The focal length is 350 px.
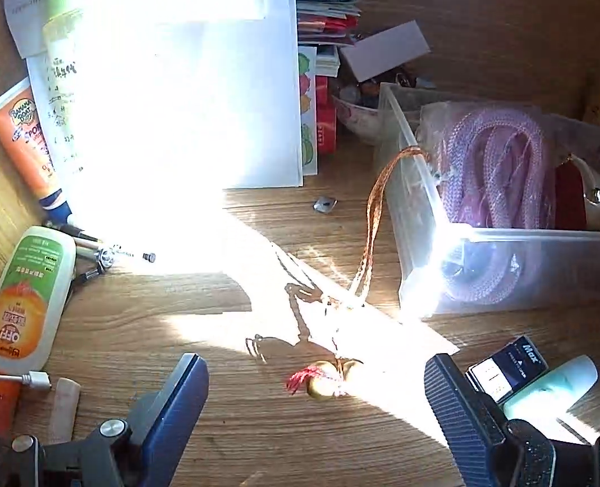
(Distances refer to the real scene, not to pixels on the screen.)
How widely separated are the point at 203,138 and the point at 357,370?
7.45 inches

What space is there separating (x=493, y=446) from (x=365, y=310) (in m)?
0.135

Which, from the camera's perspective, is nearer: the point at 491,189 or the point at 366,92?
the point at 491,189

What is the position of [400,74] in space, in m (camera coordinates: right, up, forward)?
(0.084, 0.148, 0.264)

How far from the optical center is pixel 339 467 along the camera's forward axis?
13.4 cm

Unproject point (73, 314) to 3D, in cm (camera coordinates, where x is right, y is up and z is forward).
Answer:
(-15.7, -4.5, 19.8)

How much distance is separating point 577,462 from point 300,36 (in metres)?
0.262

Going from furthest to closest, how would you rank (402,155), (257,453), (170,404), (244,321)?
(244,321)
(402,155)
(257,453)
(170,404)

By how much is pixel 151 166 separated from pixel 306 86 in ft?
0.431

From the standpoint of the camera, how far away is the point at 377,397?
0.157m

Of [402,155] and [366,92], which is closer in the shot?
[402,155]

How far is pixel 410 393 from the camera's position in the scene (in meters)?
0.157

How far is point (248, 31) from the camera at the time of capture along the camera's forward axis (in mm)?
181

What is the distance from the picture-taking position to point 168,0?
0.137 metres

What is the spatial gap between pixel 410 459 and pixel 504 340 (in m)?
0.092

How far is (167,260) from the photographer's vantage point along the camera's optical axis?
0.745 feet

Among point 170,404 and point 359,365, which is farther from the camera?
point 359,365

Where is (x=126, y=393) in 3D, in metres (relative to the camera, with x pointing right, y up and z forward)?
(-0.098, -0.081, 0.161)

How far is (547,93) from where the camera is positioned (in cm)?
32.9

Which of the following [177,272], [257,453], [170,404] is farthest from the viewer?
[177,272]

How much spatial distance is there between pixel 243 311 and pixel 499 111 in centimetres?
18.6

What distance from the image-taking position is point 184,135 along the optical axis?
0.234 m

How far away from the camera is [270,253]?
227 millimetres
